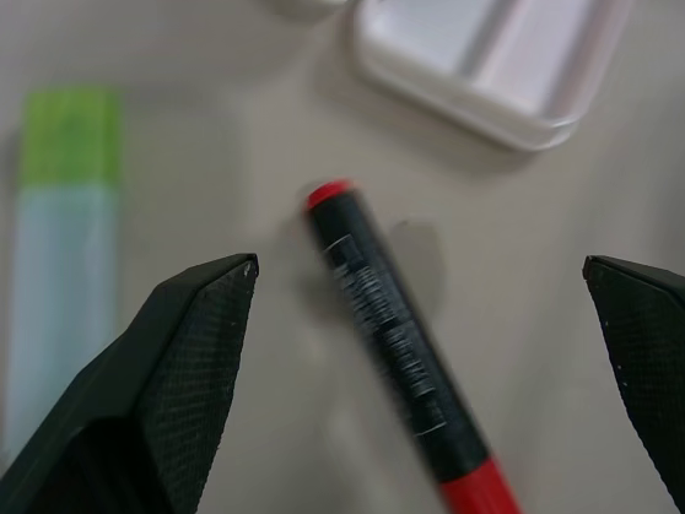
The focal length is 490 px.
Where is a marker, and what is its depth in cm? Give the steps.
Pixel: (393, 353)
Opposite edges: (383, 375), (435, 348)
Size in the image = sqrt((435 - 383)^2 + (375 - 348)^2) = 59 px
True size ≈ 1.6 cm
Distance from the camera = focal length * true size / size in the image = 490 * 1.6 / 59 = 13.3 cm
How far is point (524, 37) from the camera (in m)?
0.173
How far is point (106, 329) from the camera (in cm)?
12.7
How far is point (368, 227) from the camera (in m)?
0.146
